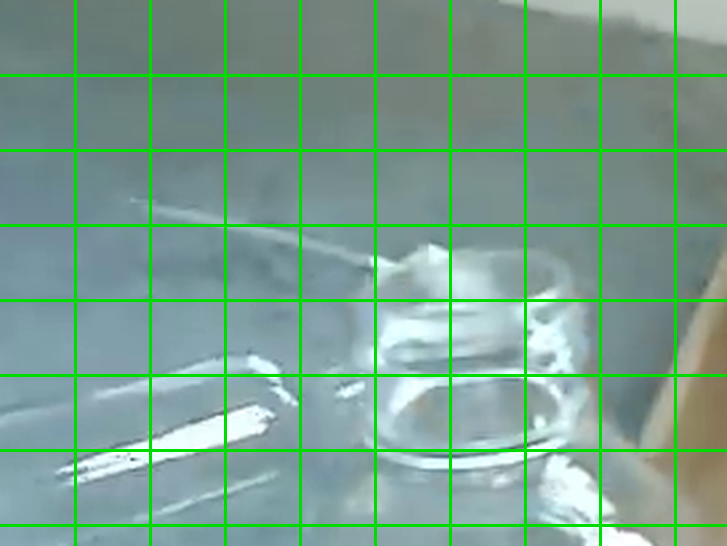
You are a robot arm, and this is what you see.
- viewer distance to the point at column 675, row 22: 486 mm
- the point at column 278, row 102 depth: 478 mm
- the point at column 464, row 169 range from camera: 423 mm
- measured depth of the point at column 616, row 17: 501 mm
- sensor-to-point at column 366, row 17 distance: 527 mm
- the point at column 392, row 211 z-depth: 409 mm
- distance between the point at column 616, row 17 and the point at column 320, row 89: 126 mm
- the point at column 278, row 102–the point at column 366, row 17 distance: 73 mm
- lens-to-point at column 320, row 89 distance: 484 mm
